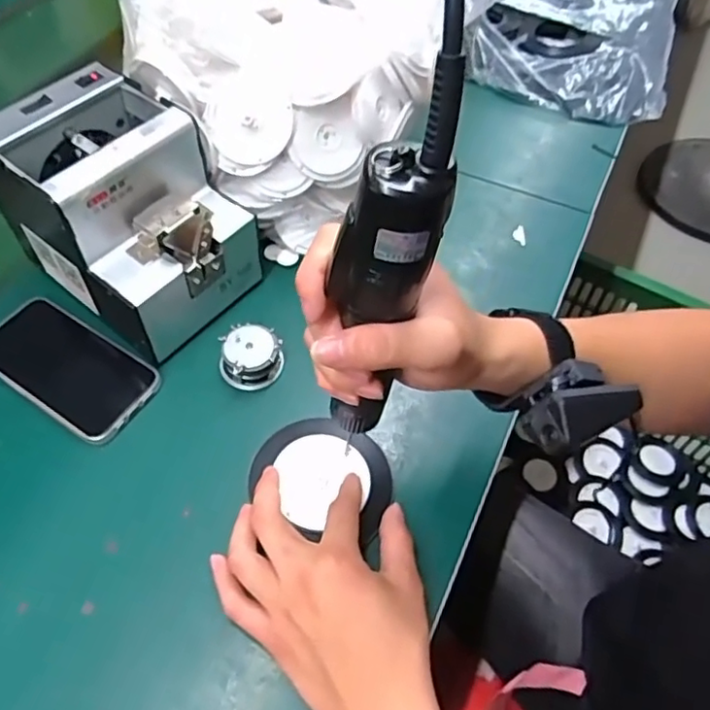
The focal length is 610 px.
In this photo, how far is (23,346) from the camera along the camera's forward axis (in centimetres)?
48.3

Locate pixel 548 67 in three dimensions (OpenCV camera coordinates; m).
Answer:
(0.224, -0.336, 0.716)

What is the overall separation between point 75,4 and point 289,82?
0.52 metres

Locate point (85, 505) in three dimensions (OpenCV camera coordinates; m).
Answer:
(-0.189, 0.105, 0.423)

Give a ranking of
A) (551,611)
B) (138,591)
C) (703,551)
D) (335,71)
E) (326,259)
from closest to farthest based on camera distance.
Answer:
(326,259) < (703,551) < (138,591) < (551,611) < (335,71)

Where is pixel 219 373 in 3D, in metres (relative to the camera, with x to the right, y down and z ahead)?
(-0.110, 0.014, 0.491)

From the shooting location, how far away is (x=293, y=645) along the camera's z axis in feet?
1.17

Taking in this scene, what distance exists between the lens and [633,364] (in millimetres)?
411

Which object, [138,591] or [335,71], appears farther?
[335,71]

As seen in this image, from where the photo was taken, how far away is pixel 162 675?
0.37m

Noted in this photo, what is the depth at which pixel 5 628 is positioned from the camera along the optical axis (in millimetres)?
377

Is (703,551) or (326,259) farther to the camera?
(703,551)

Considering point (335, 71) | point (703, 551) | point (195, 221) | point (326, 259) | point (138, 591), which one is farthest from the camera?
point (335, 71)

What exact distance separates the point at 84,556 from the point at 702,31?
2821 mm

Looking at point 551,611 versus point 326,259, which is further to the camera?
point 551,611

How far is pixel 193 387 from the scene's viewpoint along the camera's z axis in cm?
48.2

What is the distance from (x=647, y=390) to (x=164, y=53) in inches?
16.25

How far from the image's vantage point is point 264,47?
23.45 inches

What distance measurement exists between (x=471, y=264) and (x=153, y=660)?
1.313ft

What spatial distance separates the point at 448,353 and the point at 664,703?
0.685ft

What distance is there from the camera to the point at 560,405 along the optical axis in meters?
0.34

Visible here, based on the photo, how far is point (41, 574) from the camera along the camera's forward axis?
39.7cm

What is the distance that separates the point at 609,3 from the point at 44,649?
3.060 ft
